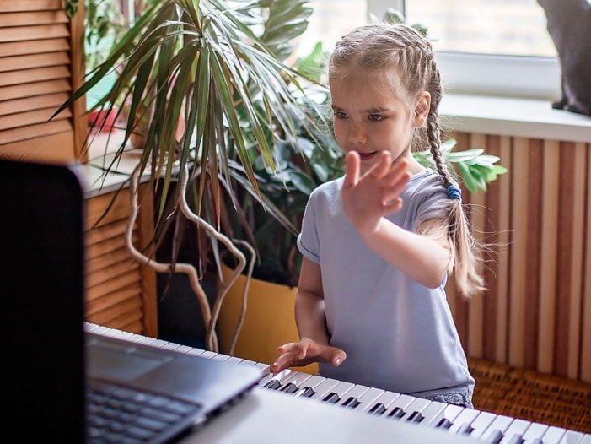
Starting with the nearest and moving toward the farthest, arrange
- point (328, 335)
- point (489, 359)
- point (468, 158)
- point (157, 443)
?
point (157, 443) < point (328, 335) < point (468, 158) < point (489, 359)

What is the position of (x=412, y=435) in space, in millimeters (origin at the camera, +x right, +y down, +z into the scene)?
(102, 186, 821)

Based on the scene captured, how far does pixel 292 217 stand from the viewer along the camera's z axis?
95.6 inches

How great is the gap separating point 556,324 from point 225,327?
88 centimetres

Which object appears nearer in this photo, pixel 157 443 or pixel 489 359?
pixel 157 443

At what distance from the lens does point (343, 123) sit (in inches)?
58.3

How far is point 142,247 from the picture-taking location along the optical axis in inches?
101

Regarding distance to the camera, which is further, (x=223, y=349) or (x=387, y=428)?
(x=223, y=349)

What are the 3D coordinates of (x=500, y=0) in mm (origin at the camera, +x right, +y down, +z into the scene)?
(559, -605, 2571)

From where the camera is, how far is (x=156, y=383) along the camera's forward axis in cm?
90

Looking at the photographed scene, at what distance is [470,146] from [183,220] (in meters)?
0.76

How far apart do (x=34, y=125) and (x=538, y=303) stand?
1.33 meters

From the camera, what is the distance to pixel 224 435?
2.76 feet

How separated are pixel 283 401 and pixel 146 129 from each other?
150 cm

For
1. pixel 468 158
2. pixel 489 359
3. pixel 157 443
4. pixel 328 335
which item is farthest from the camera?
pixel 489 359

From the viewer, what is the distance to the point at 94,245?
94.3 inches

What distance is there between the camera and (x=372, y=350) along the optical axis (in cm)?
148

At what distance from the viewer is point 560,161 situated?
7.59 ft

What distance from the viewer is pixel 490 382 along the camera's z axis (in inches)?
95.8

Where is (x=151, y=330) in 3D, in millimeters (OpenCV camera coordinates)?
(-395, 297, 2628)

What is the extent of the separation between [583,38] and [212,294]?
1208mm

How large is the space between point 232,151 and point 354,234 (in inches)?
37.7
